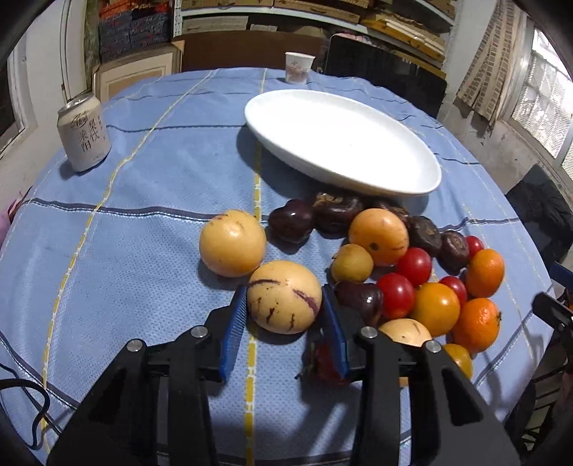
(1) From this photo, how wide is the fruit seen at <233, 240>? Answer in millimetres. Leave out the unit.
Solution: 41
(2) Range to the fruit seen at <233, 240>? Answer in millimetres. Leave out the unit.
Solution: 117
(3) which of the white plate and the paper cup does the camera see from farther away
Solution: paper cup
